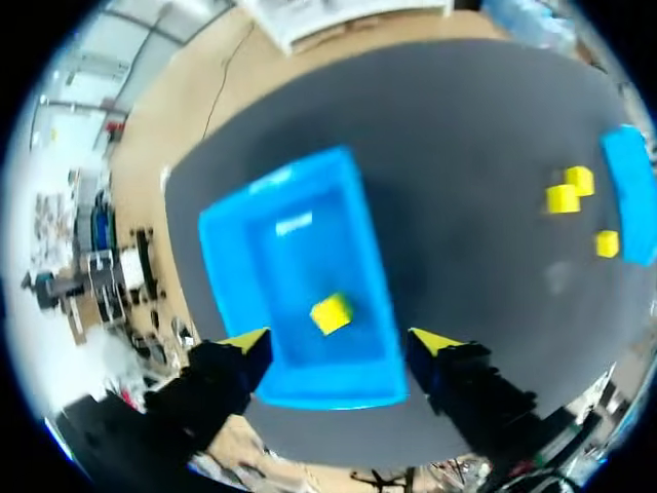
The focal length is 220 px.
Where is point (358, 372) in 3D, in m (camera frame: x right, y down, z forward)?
(0.024, 0.146, 0.231)

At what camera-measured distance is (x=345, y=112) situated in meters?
0.210

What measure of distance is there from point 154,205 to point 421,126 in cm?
208.4

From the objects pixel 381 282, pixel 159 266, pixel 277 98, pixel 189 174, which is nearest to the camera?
pixel 381 282

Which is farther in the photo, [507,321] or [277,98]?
[277,98]

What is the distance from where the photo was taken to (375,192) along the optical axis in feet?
0.706

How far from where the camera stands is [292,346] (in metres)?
0.261

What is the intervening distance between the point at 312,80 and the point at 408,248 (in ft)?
0.787

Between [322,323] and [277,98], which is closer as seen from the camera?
[322,323]

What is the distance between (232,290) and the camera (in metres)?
0.220

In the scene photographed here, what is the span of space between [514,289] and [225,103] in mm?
1656

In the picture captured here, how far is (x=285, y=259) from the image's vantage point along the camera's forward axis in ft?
0.816

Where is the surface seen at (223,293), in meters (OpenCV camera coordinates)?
(-0.123, 0.045, 0.206)

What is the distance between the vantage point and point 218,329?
29.8cm

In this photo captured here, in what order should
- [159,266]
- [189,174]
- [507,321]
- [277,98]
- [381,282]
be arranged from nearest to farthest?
1. [381,282]
2. [507,321]
3. [277,98]
4. [189,174]
5. [159,266]

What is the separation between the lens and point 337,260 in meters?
0.233

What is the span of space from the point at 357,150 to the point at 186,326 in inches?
78.63

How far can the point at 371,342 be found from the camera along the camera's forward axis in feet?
0.770

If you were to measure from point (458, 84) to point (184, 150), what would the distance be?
173.1 centimetres

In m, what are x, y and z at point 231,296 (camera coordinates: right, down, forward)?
(-0.119, 0.050, 0.216)

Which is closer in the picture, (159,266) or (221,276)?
(221,276)

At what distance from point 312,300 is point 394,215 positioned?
0.132m

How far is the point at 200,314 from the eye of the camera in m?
0.307
